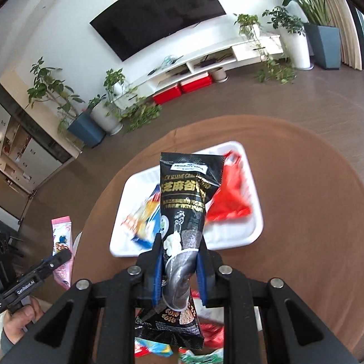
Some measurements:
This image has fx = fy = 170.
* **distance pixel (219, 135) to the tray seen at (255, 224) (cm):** 25.0
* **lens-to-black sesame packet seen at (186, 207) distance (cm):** 9.5
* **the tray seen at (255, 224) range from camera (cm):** 21.5
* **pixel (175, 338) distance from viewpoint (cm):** 6.9
